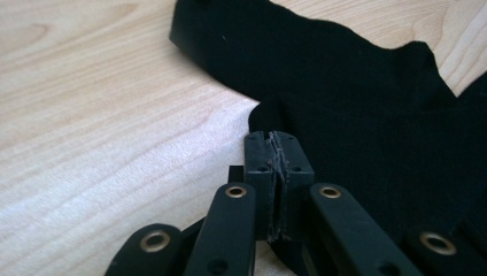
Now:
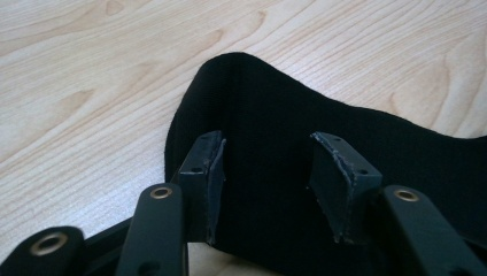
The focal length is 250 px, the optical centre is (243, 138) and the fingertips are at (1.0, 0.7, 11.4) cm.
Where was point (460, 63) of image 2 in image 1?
[423, 30]
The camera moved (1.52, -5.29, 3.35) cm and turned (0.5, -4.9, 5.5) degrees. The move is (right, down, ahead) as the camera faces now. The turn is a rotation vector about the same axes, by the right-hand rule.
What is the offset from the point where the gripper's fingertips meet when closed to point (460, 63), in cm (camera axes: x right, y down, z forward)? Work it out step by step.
In image 1: (423, 30)
Lens distortion: small
Without the rotation = (423, 30) rotated by (-0.5, 4.9, -5.5) degrees = (445, 7)
Shift in y = 7 - 63 = -56 px
Pixels from centre = 7 - 138 = -131 px
Depth = (focal length · move down - pixels from centre · move ahead) / shift = (250 · (-5.29) - (-131) · 3.35) / (-56) = (-1322.5 - (-438.85)) / (-56) = -883.65 / (-56) = 15.8 cm
Right of the camera = (x - centre x) · depth / focal length = (460 - 243) · 15.8 / 250 = 13.7 cm
Down from the camera = (y - centre y) · depth / focal length = (63 - 138) · 15.8 / 250 = -4.7 cm
From the fingertips = (right, down, depth) - fingertips = (13.7, -4.7, 15.8) - (1.0, 0.7, 11.4) = (12.7, -5.4, 4.4) cm
If I closed now, would that point be between the fingertips? no
